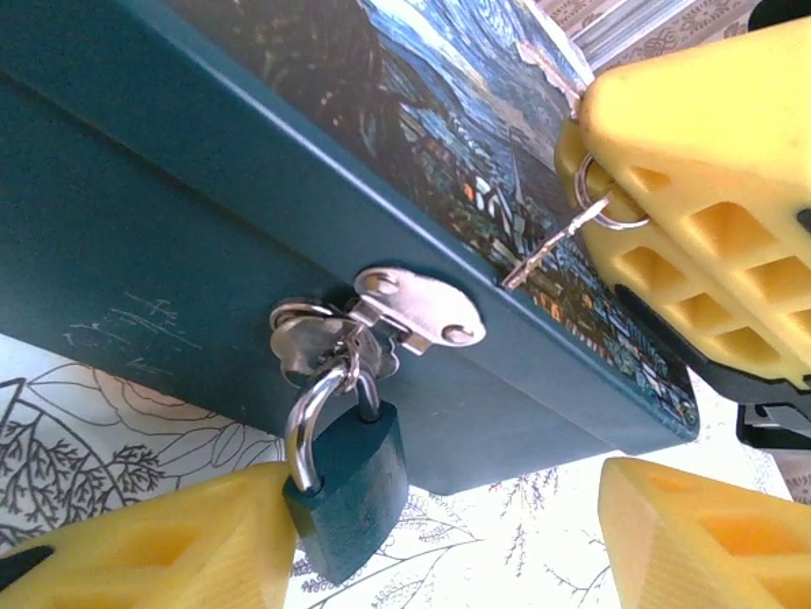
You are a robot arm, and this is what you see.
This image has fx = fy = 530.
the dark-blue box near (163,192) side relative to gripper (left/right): Left.
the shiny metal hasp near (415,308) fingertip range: 4 centimeters.
